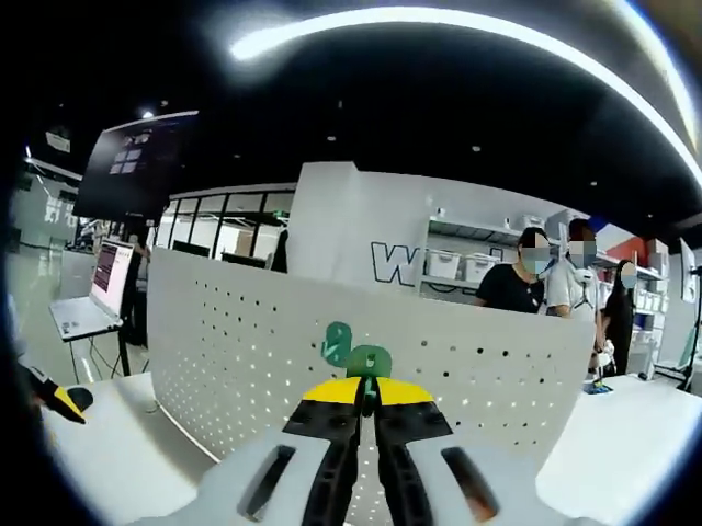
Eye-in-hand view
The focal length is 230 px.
From where the camera sits, does the green hook at (370, 363) lie nearer than the plate at (241, 340)? Answer: yes
Please tell me the depth of the mounted hook at (337, 342) as seen from the camera. Answer: 0.21 m
Compared with the spot at pixel (529, 331), is the spot at pixel (475, 246) farther from the camera? Answer: yes
What's the camera's distance to the spot at pixel (347, 282)? Answer: 2.77 m
